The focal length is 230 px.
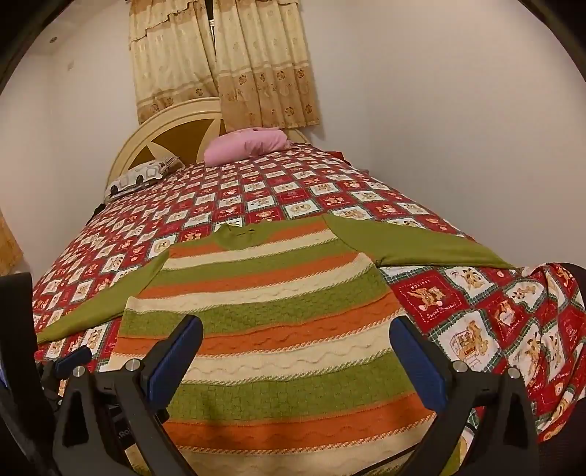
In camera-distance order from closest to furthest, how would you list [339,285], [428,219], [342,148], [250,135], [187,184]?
[339,285], [428,219], [187,184], [250,135], [342,148]

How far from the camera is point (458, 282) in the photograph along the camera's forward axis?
0.272 meters

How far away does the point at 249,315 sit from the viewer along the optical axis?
0.276 metres

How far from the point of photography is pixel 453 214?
47.19 inches

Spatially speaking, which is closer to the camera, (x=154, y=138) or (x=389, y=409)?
(x=389, y=409)

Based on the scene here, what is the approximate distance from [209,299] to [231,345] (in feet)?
0.322

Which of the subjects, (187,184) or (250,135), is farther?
(250,135)

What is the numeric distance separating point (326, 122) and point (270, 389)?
6.681 feet

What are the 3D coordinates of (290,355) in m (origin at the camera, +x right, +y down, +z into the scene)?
(-0.005, 0.111, 0.223)

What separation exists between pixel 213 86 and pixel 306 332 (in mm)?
1910

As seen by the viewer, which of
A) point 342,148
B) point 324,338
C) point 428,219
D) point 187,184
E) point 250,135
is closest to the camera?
point 324,338

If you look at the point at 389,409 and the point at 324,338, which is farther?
the point at 324,338

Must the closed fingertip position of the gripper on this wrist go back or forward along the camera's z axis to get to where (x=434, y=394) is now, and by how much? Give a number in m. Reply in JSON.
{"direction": "back", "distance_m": 0.070}

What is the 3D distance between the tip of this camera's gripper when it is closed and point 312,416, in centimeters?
12.1

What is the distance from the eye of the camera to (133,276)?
0.400 meters

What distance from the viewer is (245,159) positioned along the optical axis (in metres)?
1.245

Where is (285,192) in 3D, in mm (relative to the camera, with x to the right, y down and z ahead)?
(-30, -177, 660)

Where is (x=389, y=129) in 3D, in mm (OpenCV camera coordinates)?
(761, -998, 1519)

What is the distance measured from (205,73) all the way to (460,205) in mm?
2091

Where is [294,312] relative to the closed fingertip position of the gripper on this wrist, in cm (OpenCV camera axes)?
(-0.2, 3.9, 14.4)

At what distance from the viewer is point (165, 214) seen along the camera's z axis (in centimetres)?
70.0

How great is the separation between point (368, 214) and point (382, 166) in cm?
163.0

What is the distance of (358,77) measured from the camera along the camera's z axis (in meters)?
1.528

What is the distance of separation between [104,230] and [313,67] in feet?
6.349

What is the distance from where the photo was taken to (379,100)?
4.780 ft

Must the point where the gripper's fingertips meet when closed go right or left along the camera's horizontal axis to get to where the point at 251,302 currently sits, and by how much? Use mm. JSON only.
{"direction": "left", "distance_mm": 63}

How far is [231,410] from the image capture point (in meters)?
0.175
